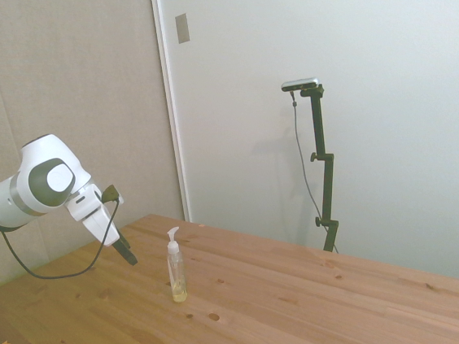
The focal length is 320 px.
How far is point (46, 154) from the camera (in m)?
0.645
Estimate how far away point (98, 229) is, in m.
0.671
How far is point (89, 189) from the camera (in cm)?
70.4
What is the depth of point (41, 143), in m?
0.650
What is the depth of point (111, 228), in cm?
68.0
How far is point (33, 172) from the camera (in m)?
0.590
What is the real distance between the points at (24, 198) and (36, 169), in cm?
5.6
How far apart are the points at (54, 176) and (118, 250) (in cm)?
22.8
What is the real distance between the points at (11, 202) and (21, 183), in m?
0.043
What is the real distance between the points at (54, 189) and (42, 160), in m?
0.069
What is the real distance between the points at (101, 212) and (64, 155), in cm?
14.2
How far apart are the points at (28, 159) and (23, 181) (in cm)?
5.8
